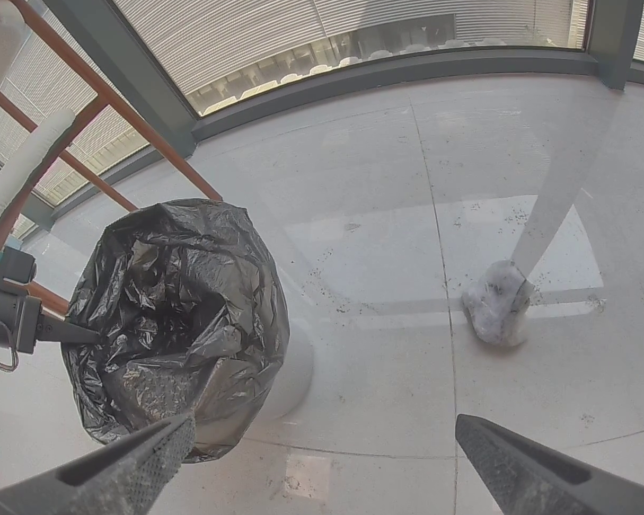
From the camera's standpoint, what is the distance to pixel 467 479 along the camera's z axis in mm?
258

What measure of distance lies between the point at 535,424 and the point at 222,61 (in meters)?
1.106

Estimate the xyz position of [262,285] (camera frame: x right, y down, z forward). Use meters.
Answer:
(-0.052, 0.024, 0.235)

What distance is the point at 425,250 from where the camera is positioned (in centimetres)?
43.4

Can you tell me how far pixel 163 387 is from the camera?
0.194m

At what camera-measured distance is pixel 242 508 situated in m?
0.326

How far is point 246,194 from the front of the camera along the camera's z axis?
0.669 m

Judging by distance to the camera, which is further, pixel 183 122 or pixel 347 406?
pixel 183 122

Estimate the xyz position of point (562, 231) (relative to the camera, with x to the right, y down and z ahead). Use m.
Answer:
(0.390, -0.051, 0.358)

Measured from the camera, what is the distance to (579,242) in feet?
1.109

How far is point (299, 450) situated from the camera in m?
0.356

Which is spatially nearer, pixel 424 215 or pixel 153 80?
pixel 424 215

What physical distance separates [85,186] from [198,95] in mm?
883

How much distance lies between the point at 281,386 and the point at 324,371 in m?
0.077

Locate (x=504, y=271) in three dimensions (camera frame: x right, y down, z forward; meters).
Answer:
(0.235, 0.014, 0.313)

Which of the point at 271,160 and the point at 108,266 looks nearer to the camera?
the point at 108,266

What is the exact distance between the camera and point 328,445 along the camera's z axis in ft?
1.134

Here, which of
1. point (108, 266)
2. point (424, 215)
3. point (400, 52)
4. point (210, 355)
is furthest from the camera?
point (400, 52)

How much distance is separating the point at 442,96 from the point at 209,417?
0.784 metres

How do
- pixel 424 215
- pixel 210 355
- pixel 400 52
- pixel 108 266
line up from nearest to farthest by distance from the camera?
pixel 210 355
pixel 108 266
pixel 424 215
pixel 400 52

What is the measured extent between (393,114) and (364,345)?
1.796 ft

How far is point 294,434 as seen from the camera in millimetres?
370

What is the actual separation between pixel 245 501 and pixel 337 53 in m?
1.053
